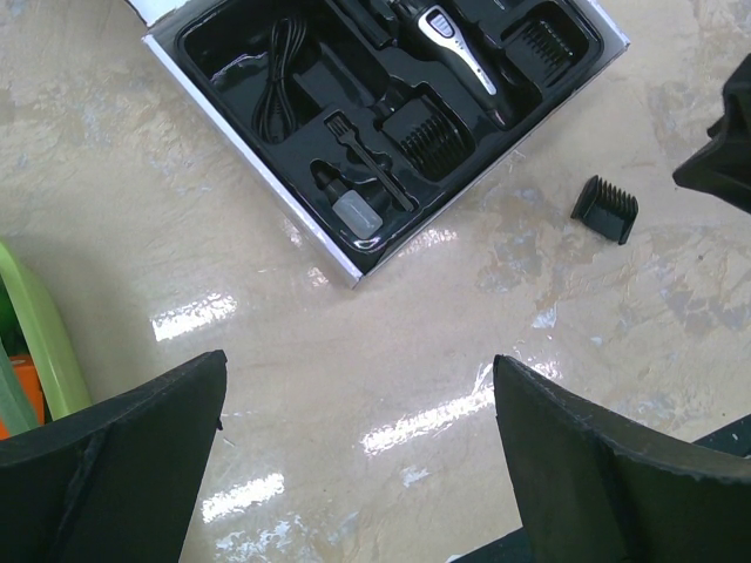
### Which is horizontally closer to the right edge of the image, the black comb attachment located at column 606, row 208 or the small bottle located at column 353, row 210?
The black comb attachment

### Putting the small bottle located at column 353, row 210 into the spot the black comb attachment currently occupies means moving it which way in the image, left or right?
Right

